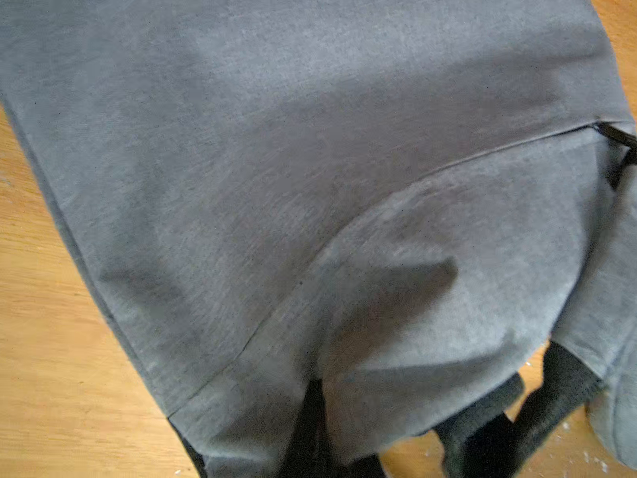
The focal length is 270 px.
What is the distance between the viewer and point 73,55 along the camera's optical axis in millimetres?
138

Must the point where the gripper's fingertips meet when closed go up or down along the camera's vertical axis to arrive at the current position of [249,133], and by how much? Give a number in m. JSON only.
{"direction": "up", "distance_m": 0.101}

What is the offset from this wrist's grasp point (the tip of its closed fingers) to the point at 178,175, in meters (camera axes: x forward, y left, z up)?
(0.040, 0.071, 0.080)

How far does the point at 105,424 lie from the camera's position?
176 millimetres

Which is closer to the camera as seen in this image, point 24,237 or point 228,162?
point 228,162

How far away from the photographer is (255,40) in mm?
137

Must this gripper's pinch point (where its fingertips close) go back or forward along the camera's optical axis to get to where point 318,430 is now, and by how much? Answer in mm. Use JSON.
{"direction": "back", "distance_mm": 23}

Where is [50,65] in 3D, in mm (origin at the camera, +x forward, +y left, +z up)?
(138, 141, 85)

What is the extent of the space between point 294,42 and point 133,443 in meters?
0.26

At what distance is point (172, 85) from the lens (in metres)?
0.14

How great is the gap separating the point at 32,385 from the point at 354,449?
220 millimetres

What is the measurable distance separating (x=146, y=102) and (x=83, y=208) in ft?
0.20

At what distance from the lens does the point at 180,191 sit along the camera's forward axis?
13.6 centimetres

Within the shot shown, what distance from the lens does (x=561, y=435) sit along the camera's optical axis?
25.4cm

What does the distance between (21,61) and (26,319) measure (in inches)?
5.50

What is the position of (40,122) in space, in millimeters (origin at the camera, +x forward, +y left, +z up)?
(138, 145, 57)

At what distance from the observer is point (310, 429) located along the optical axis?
71mm

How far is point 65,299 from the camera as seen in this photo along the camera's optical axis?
6.68 inches

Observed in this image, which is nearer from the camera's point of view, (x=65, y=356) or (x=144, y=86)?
(x=144, y=86)

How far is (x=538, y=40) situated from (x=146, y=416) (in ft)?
1.17

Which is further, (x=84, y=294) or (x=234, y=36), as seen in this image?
(x=84, y=294)

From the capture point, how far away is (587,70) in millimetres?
180

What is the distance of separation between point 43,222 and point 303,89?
17.8 cm

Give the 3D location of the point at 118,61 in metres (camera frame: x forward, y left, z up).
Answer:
(0.138, 0.105, 0.086)

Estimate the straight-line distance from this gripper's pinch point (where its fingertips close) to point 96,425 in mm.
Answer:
178
